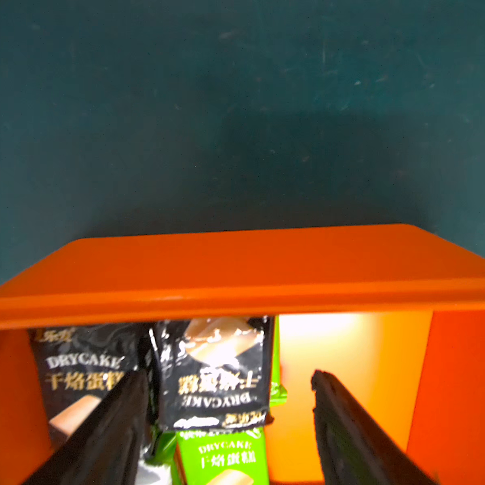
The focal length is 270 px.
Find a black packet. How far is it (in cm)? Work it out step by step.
Location: (214, 354)
Opposite edges: (158, 374), (270, 373)
Size in pixels = √((270 - 158)² + (374 - 373)²) = 112 px
Real size ≈ 4.2 cm
Distance = focal length × real size / size in pixels = 270 × 4.2 / 112 = 10.1 cm
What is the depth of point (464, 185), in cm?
11.4
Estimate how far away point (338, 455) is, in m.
0.078
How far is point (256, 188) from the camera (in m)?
0.116
